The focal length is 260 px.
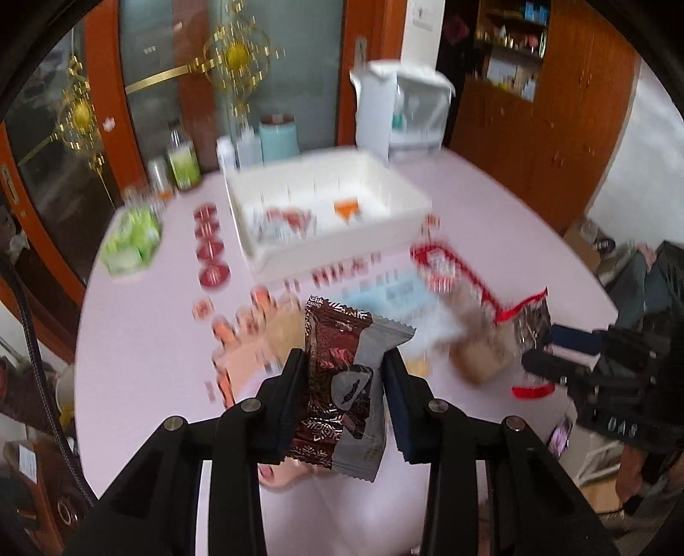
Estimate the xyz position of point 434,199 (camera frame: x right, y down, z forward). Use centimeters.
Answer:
(22.4, -21.5, 57.4)

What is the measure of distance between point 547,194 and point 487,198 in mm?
1433

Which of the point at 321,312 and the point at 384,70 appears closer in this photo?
the point at 321,312

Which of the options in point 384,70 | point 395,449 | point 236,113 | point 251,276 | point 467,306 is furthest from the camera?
point 236,113

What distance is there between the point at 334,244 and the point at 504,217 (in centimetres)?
48.7

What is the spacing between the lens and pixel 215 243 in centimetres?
44.1

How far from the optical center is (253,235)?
413mm

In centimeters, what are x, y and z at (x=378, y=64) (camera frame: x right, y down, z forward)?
(9.5, -55.5, 46.7)

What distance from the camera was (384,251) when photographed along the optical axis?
443 mm

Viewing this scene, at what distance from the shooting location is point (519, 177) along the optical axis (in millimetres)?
1571

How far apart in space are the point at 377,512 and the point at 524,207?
0.825 m

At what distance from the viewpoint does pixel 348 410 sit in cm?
9.8

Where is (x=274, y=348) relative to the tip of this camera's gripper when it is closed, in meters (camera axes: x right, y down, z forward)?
(-0.083, 0.040, 0.192)

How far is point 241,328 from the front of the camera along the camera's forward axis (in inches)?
13.32

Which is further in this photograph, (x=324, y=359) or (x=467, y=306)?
(x=467, y=306)

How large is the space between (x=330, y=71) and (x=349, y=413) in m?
0.820

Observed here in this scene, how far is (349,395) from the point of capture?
100 mm

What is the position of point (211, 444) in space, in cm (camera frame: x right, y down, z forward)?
(-3.7, 4.5, 6.0)

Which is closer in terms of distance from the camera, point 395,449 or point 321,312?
point 321,312

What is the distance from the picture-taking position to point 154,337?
1.033ft

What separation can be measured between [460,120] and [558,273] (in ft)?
6.838

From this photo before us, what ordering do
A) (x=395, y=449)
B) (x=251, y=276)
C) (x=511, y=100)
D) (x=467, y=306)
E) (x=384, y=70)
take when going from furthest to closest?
(x=511, y=100), (x=384, y=70), (x=251, y=276), (x=467, y=306), (x=395, y=449)

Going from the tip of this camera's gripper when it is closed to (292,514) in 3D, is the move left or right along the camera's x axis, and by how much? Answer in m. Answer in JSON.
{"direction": "left", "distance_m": 0.050}

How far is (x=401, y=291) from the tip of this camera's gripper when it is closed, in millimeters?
219

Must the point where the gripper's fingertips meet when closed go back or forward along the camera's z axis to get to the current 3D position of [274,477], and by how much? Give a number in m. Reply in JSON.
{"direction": "forward", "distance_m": 0.093}

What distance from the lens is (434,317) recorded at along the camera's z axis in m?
0.296

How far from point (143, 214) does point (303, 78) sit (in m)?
0.542
